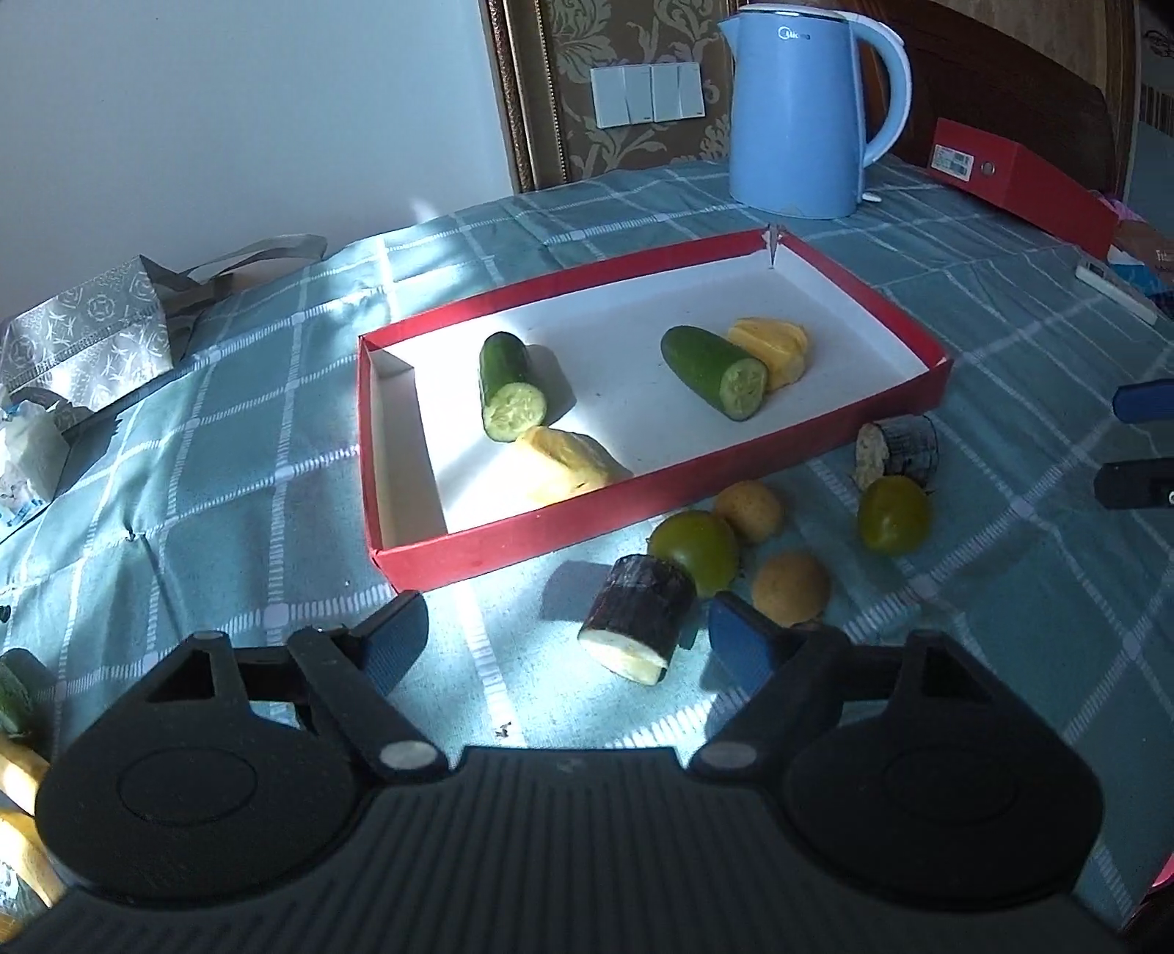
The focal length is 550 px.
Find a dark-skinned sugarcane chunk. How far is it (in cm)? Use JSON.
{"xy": [642, 604], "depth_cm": 17.7}
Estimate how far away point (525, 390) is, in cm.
26.9
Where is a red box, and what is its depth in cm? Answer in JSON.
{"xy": [972, 160], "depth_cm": 49.0}
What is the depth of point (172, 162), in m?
0.49
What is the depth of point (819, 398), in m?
0.28
